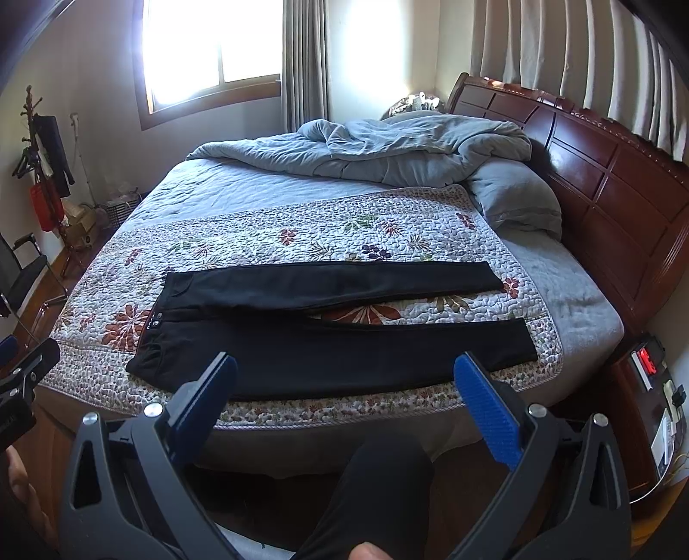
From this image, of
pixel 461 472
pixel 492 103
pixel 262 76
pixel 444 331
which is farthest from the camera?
pixel 262 76

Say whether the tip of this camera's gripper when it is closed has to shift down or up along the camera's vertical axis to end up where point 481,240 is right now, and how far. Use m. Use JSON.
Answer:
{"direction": "up", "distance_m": 0.170}

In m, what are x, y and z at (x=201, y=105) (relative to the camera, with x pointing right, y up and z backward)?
(-1.256, 1.526, -1.631)

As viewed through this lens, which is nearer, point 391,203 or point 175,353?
point 175,353

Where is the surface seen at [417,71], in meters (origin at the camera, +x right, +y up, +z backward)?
(0.624, 1.853, -1.701)

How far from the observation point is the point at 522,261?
0.693 metres

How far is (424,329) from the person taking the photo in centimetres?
52.7

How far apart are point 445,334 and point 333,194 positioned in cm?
71.8

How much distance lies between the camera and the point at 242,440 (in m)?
0.399

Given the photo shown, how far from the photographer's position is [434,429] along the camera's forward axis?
450 mm

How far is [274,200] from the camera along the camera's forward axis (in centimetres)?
100.1

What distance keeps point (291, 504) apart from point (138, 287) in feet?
2.515

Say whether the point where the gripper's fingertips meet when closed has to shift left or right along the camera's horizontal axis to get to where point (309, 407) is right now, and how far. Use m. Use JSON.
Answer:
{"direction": "left", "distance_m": 0.066}

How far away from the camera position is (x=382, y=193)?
0.971 m

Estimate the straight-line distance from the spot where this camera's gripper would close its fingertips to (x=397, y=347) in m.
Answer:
0.392

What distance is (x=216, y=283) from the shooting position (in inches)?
24.43

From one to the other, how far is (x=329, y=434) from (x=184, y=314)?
424 millimetres

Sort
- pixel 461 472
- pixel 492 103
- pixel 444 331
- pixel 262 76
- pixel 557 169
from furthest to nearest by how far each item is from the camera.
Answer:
pixel 262 76
pixel 492 103
pixel 557 169
pixel 461 472
pixel 444 331

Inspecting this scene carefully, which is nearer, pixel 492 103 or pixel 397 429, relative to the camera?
pixel 397 429

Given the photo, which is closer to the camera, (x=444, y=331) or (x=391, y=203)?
(x=444, y=331)

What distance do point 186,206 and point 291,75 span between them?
136.4cm

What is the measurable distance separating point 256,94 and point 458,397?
2.401 metres

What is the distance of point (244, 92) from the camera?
1672mm

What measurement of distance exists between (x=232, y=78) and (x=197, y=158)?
91.8 cm

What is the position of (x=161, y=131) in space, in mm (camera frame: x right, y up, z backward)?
(-1672, 1363, -1642)

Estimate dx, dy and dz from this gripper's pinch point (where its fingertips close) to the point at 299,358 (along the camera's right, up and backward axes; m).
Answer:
(-0.092, -0.108, -0.351)

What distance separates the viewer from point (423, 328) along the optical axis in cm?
52.7
